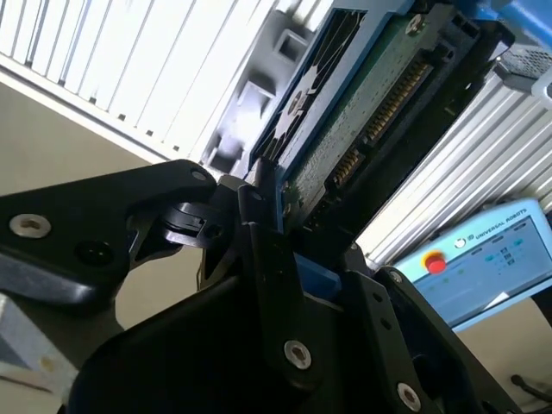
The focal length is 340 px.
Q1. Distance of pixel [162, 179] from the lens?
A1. About 9.5 cm from the camera.

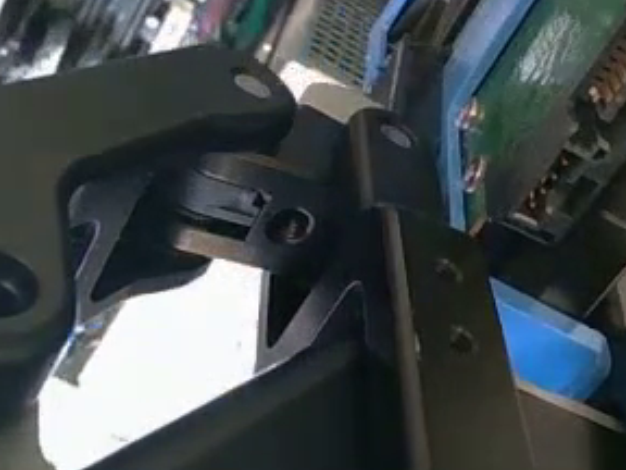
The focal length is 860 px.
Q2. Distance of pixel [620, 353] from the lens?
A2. About 10.0 cm from the camera.

